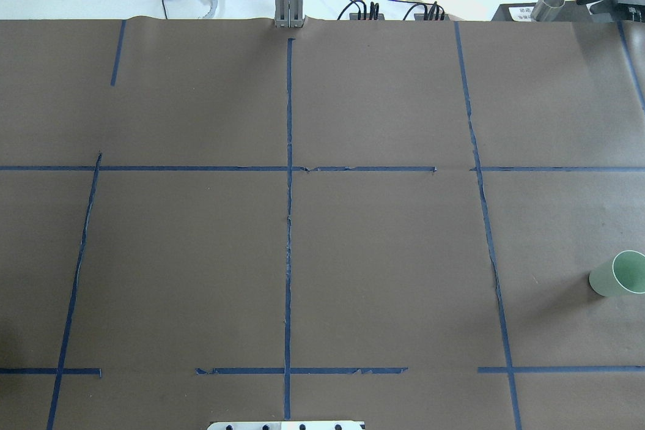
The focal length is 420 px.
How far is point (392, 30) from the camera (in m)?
1.03
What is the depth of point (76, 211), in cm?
85.8
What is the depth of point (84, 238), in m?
0.84
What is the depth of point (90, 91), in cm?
96.7
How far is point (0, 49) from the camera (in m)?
0.99
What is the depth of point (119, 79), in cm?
97.2
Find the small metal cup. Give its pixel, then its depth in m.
(544, 11), 1.077 m
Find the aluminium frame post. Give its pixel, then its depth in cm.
(288, 13), 99.2 cm
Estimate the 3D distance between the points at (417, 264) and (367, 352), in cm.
19.4
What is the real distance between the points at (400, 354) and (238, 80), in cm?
68.2
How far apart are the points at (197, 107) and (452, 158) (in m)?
0.57
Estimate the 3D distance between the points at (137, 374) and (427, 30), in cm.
98.4
